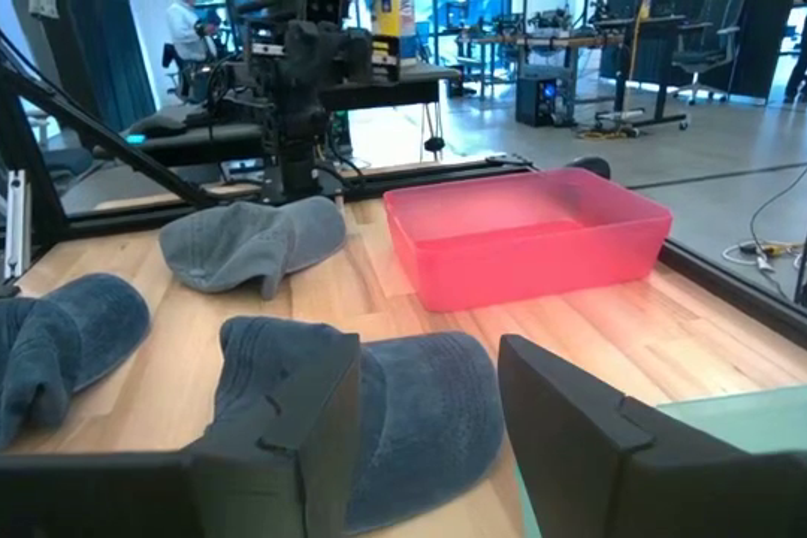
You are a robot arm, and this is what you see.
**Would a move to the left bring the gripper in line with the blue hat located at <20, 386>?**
yes

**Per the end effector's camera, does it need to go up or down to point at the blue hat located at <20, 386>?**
down

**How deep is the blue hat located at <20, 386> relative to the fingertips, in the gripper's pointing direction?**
around 17 centimetres

